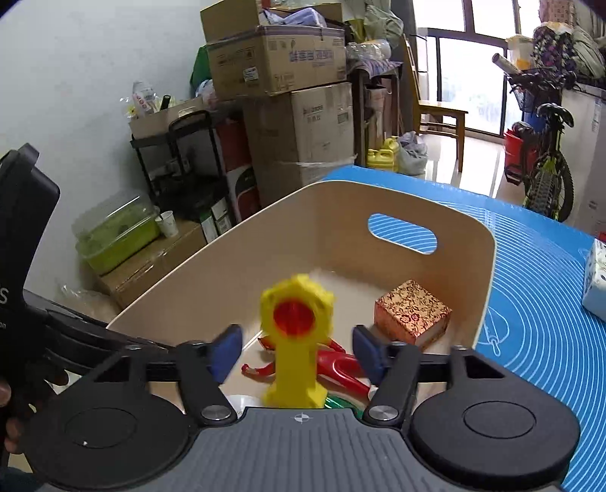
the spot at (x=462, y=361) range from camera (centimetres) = 7.6
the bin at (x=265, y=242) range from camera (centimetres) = 27.2
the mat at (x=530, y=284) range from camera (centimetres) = 29.5
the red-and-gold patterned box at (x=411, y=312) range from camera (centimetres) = 24.6
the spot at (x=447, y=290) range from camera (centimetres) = 26.2
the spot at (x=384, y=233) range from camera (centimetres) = 41.3
